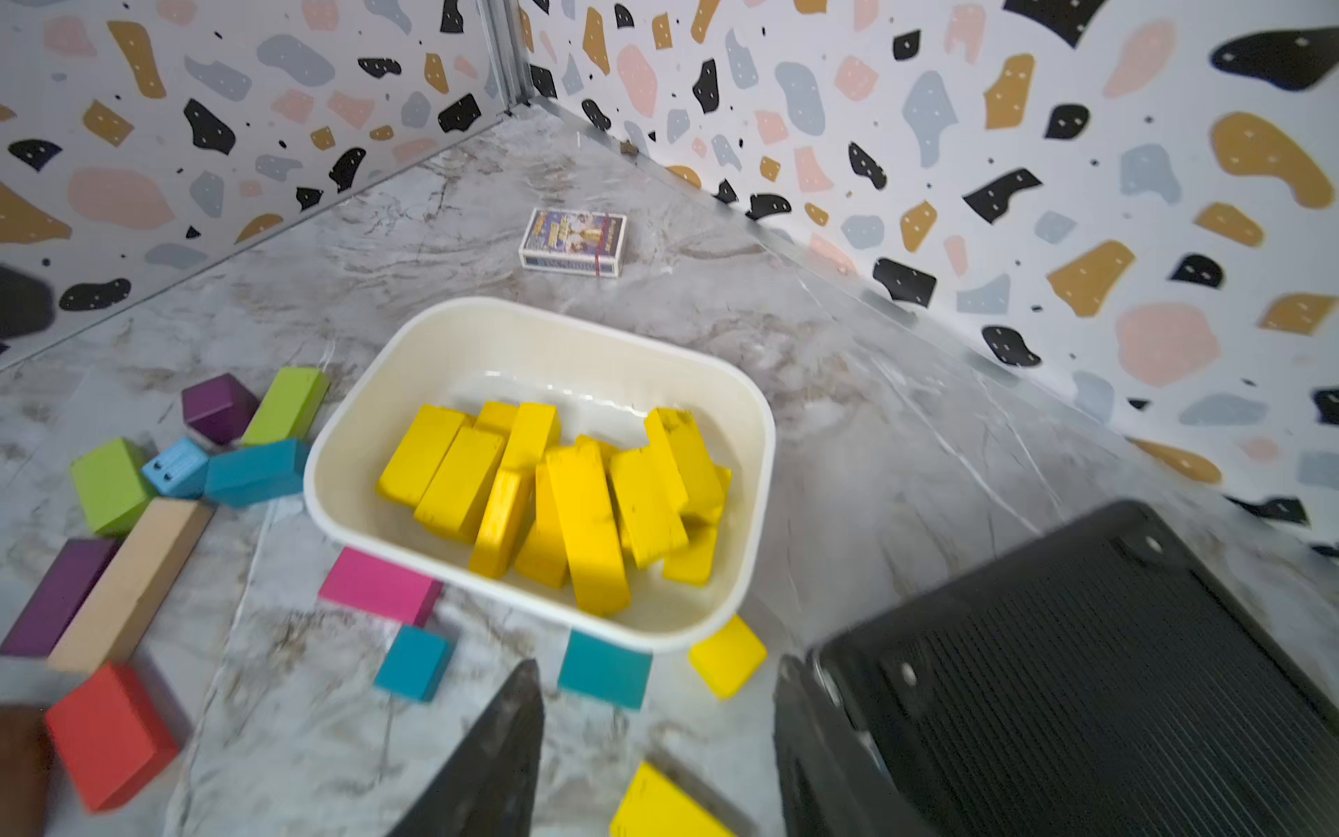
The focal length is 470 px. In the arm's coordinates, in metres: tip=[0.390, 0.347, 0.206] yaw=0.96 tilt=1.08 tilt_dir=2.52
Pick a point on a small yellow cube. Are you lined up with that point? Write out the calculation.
Small yellow cube: pixel (657, 812)
Spot straight below the gripper: (654, 738)
Error right in the picture ~ 0.002 m
Error up in the picture ~ -0.029 m
Picture right, in the arm's axes = (cos(yaw), sin(yaw)) = (cos(0.96), sin(0.96)) = (0.574, 0.819)
Picture up, in the arm's axes = (-sin(yaw), cos(yaw)) = (-0.819, 0.574)
Move = error right * picture right + error up * picture up = 0.002 * (0.574, 0.819) + (-0.029) * (-0.819, 0.574) = (0.025, -0.015) m
Goal = tip + move = (0.390, 0.347) + (0.025, -0.015) = (0.415, 0.332) m
Length of the move = sqrt(0.025**2 + (-0.015)**2) = 0.029 m
Lined up (within 0.02 m)? 0.029 >= 0.02, so no
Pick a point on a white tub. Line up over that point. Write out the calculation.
White tub: pixel (481, 350)
Spot straight below the gripper: (654, 738)
Error right in the picture ~ -0.126 m
Error up in the picture ~ 0.215 m
Picture right, in the arm's axes = (cos(yaw), sin(yaw)) = (cos(0.96), sin(0.96)) = (0.574, 0.819)
Picture up, in the arm's axes = (-sin(yaw), cos(yaw)) = (-0.819, 0.574)
Move = error right * picture right + error up * picture up = -0.126 * (0.574, 0.819) + 0.215 * (-0.819, 0.574) = (-0.248, 0.020) m
Goal = tip + move = (0.390, 0.347) + (-0.248, 0.020) = (0.142, 0.367) m
Length of the move = sqrt((-0.248)**2 + 0.020**2) = 0.249 m
Lined up before the move (within 0.02 m)? 0.249 >= 0.02, so no
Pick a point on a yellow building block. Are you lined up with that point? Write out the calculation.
Yellow building block: pixel (434, 428)
Spot straight below the gripper: (654, 738)
Error right in the picture ~ -0.141 m
Error up in the picture ~ 0.150 m
Picture right, in the arm's axes = (cos(yaw), sin(yaw)) = (cos(0.96), sin(0.96)) = (0.574, 0.819)
Picture up, in the arm's axes = (-sin(yaw), cos(yaw)) = (-0.819, 0.574)
Move = error right * picture right + error up * picture up = -0.141 * (0.574, 0.819) + 0.150 * (-0.819, 0.574) = (-0.204, -0.029) m
Goal = tip + move = (0.390, 0.347) + (-0.204, -0.029) = (0.186, 0.318) m
Length of the move = sqrt((-0.204)**2 + (-0.029)**2) = 0.206 m
Lined up (within 0.02 m)? 0.206 >= 0.02, so no
